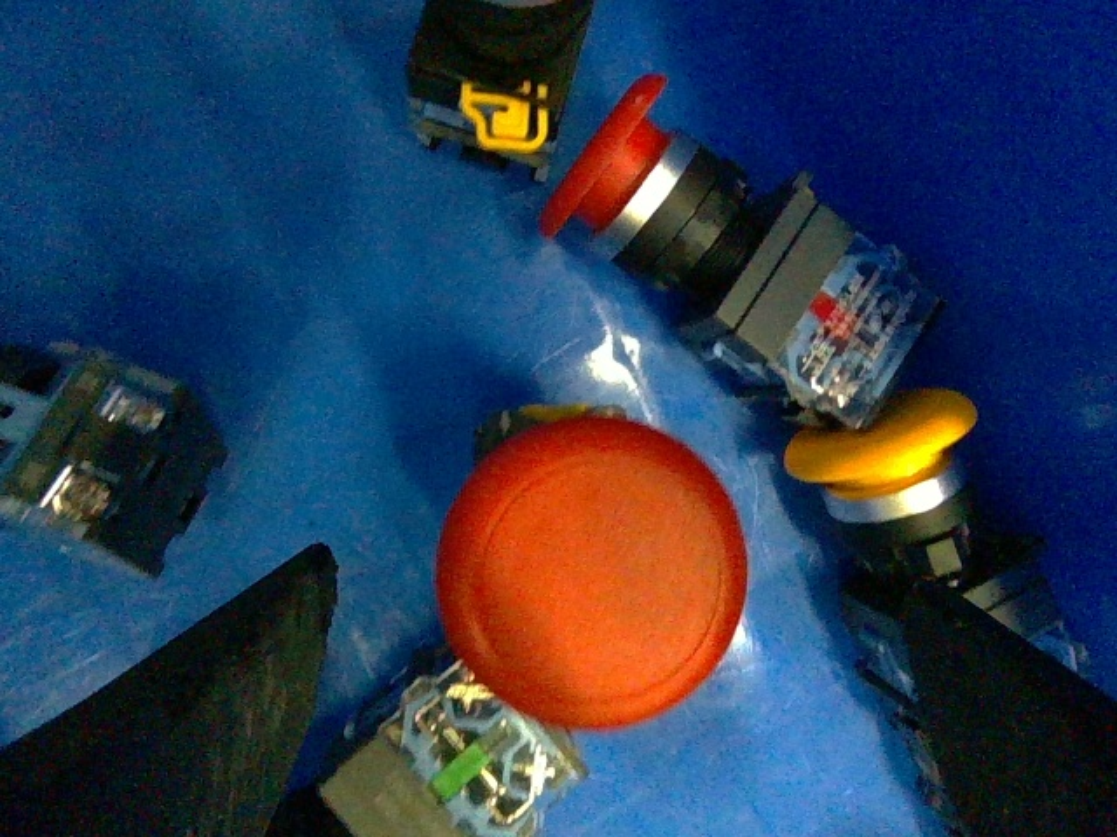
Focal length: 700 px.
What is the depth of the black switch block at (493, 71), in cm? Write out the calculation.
Real span ≈ 2.8 cm
Endpoints: (410, 48), (570, 92)
Span in the image = √((570 − 410)² + (92 − 48)²) = 166 px
Depth = focal length × real span ÷ span in the image = 700 × 2.8 ÷ 166 = 11.8 cm
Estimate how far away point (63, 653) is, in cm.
13.8
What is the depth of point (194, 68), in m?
0.148
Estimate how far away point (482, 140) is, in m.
0.121
